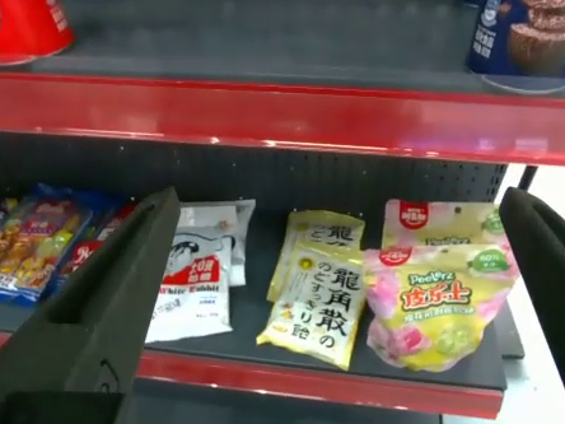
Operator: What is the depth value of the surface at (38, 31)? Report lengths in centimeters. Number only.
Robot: 28.1
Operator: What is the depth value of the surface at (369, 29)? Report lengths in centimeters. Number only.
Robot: 31.9
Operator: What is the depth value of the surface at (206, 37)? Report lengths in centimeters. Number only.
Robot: 32.2
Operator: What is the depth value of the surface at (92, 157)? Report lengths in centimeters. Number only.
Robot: 75.8
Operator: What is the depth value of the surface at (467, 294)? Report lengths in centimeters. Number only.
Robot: 47.5
